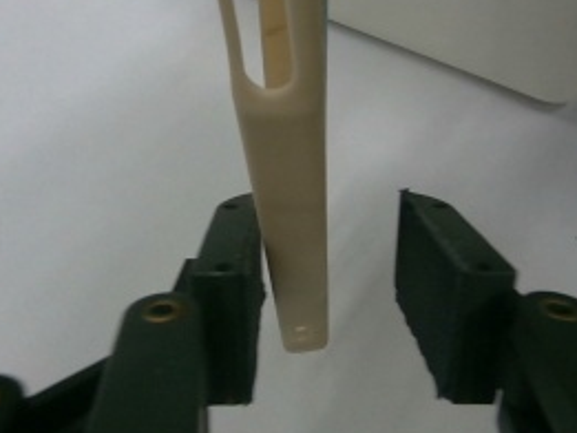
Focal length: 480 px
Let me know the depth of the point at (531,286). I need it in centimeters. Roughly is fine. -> around 19 centimeters
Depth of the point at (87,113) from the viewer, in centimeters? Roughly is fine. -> around 25 centimeters
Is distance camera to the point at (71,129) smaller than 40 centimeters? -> yes
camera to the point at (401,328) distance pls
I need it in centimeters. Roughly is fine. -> around 19 centimeters
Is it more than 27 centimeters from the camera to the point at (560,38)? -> no
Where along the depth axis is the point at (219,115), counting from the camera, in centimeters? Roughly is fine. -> around 25 centimeters
